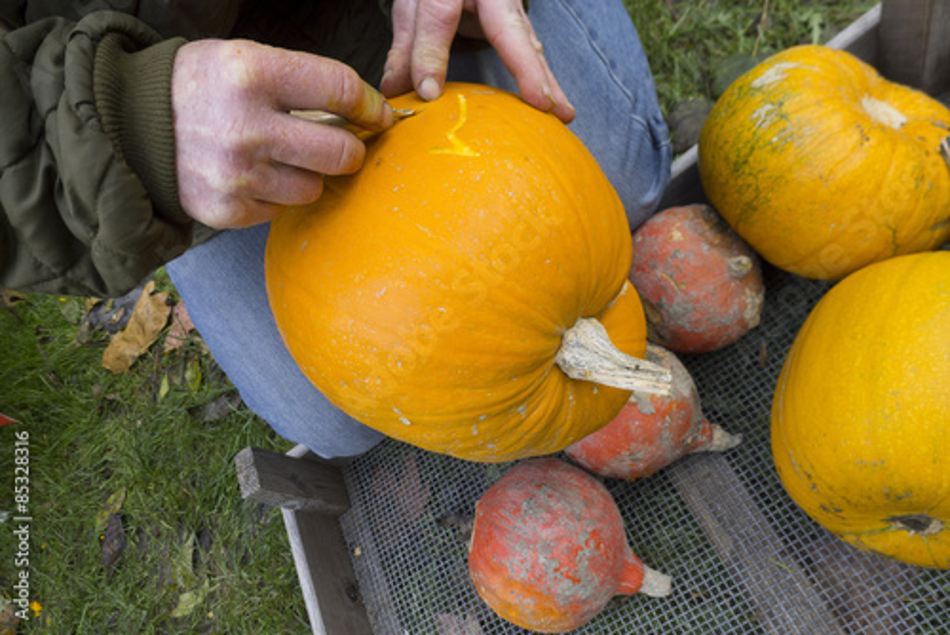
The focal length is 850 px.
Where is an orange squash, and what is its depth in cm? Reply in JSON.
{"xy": [464, 282], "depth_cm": 53.1}
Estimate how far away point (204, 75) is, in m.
0.504
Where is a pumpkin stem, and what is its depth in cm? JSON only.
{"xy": [608, 362], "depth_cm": 56.7}
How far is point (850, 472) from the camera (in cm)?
65.0
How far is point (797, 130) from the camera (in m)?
0.738
